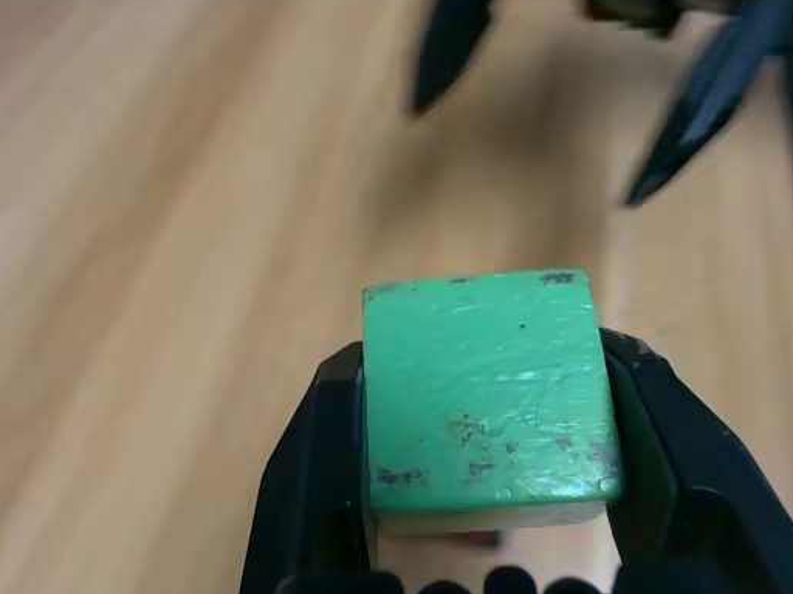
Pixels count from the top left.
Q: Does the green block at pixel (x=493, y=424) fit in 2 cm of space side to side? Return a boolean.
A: false
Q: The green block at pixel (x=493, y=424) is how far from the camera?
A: 10.4 cm.
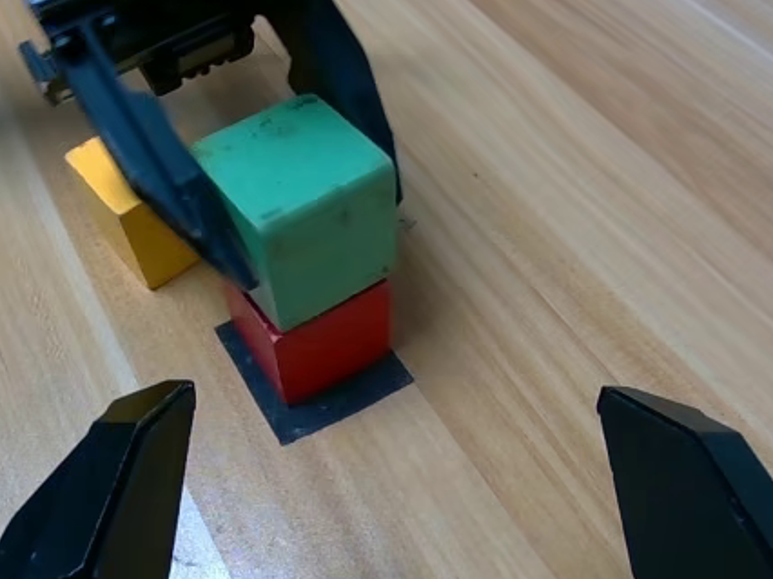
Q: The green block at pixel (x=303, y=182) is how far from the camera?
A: 18.0 cm.
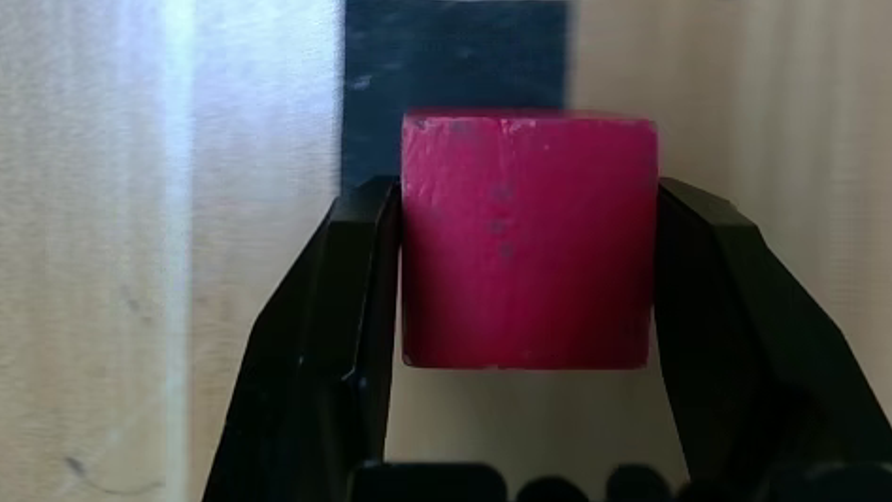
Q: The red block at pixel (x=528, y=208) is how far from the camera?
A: 12.2 cm.
